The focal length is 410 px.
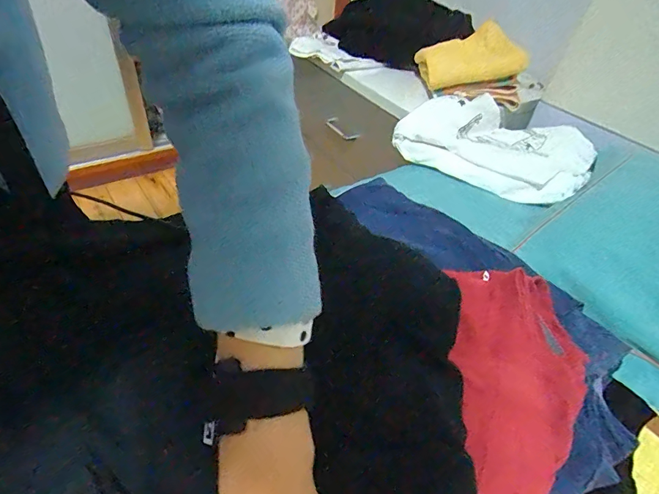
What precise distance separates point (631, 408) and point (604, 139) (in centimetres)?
54.0

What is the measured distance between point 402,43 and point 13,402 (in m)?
1.08

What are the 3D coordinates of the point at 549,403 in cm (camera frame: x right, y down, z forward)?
(15.7, 11.2, 28.9)

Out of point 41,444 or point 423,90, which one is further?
point 423,90

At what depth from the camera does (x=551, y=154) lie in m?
0.72

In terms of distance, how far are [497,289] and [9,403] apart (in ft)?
1.57

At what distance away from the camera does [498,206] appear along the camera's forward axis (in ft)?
2.10

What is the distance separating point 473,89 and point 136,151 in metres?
1.04

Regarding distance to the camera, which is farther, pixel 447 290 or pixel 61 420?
pixel 61 420

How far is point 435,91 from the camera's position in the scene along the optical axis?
2.757 feet

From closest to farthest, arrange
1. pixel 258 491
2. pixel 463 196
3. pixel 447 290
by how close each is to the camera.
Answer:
pixel 258 491 < pixel 447 290 < pixel 463 196

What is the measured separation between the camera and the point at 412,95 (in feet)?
2.86

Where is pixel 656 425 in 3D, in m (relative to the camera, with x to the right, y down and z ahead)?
(0.286, 0.156, 0.353)

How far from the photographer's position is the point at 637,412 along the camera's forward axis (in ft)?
1.17

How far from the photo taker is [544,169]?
68.5cm

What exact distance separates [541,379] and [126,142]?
4.472ft

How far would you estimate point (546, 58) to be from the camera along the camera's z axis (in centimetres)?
90.0

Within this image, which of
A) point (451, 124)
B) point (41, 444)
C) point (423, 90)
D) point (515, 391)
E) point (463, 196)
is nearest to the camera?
point (515, 391)

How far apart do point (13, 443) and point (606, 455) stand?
1.661 ft

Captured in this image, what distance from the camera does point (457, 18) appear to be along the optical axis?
3.171ft

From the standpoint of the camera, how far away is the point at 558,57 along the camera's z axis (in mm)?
853

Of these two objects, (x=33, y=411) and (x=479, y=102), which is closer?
(x=33, y=411)

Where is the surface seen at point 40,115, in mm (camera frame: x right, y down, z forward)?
(-292, -132, 415)
